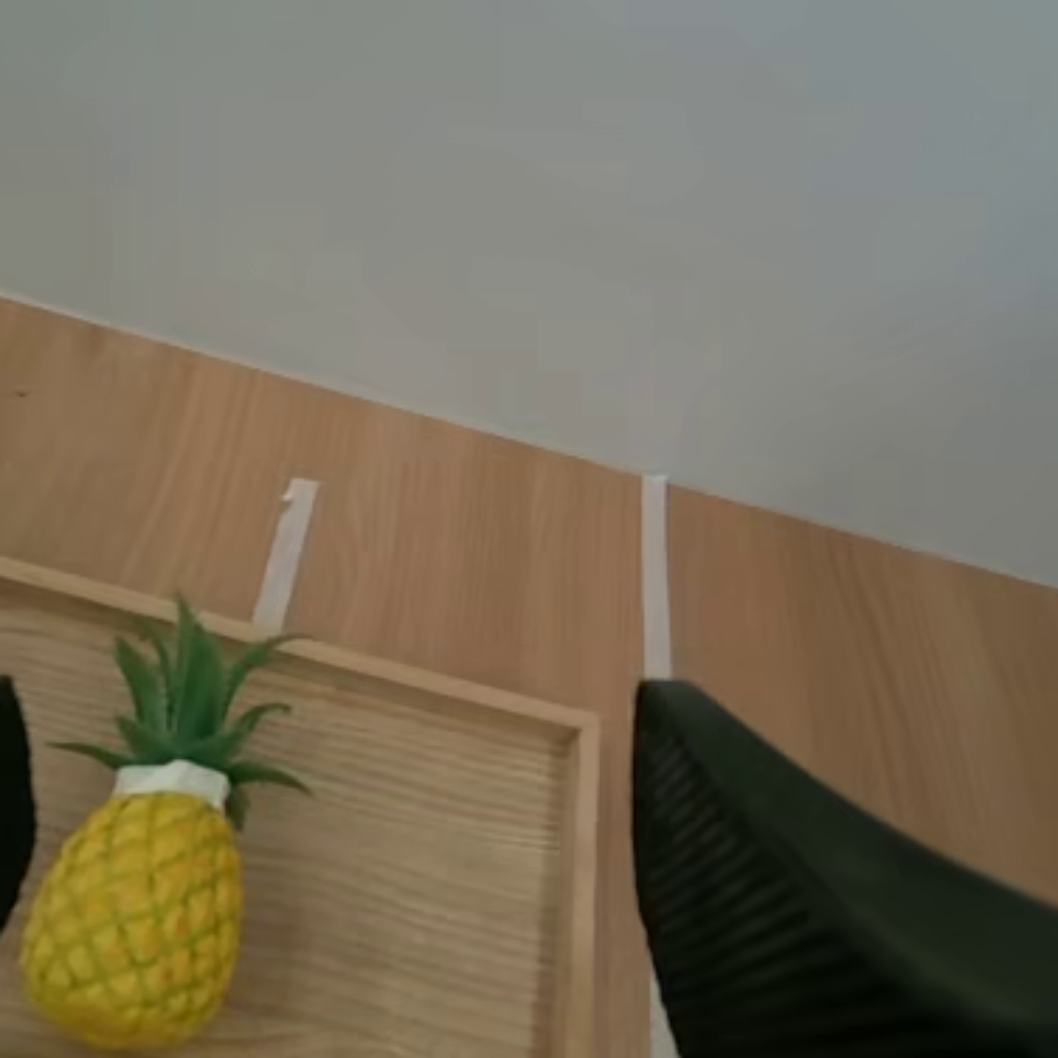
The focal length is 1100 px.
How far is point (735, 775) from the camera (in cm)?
8.9
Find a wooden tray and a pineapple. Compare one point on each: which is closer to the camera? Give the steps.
Wooden tray: at (420, 896), depth ≈ 36.6 cm
Pineapple: at (130, 938), depth ≈ 28.1 cm
Comparison: 28.1 < 36.6
Answer: pineapple
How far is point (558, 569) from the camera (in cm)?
48.5
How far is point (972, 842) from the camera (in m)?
0.448
